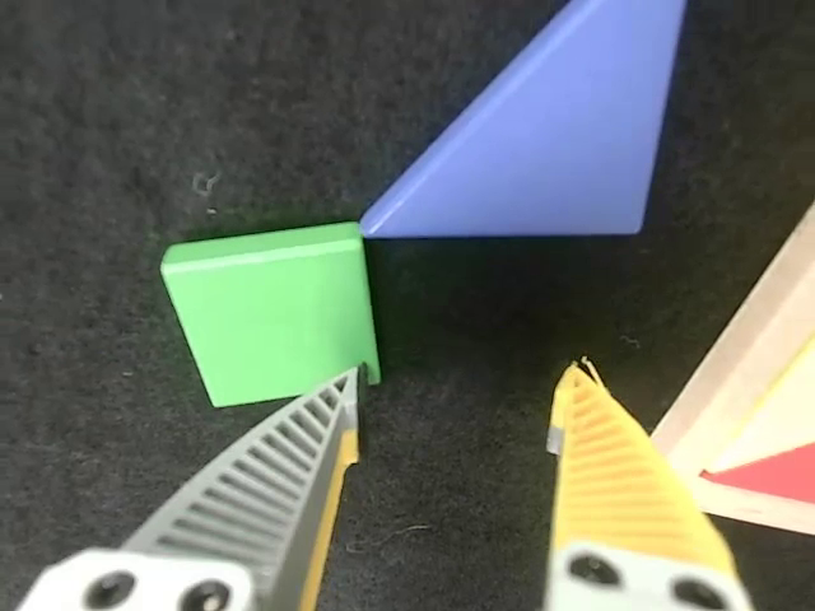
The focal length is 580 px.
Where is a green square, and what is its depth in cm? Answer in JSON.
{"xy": [274, 306], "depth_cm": 10.8}
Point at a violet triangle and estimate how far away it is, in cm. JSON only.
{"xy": [549, 140], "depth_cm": 9.1}
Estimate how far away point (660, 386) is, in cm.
12.5
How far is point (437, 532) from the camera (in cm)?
15.4
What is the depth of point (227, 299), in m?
0.11
